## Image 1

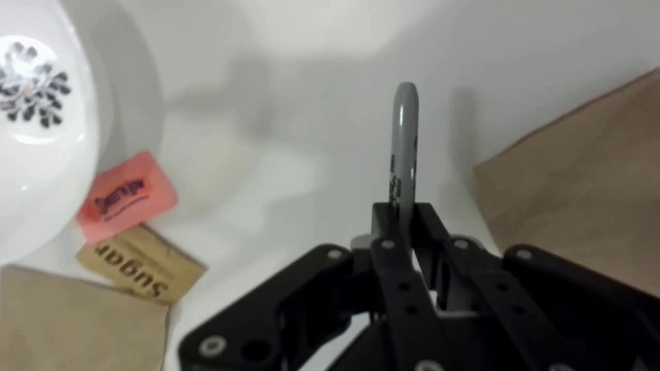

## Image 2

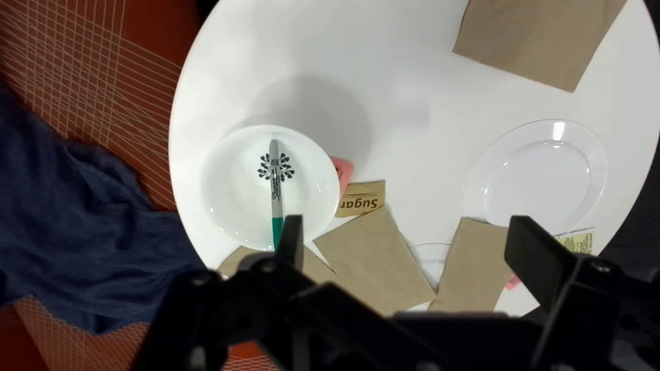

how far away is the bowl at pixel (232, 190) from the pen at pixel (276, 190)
0.051 metres
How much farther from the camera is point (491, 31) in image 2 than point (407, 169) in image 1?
0.235 metres
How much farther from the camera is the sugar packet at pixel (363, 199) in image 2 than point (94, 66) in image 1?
0.298 metres
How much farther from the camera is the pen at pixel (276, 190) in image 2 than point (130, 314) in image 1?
0.200 metres
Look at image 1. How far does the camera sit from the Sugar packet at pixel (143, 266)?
0.230 metres
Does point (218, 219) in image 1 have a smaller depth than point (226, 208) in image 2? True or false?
true
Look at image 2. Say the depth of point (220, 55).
0.402 metres
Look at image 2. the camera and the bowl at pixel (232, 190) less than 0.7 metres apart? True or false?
true
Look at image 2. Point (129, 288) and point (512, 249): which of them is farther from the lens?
point (129, 288)
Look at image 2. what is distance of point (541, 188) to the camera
0.494 metres
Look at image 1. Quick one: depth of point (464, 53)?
0.196 metres
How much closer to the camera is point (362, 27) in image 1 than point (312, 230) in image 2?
0.236 metres
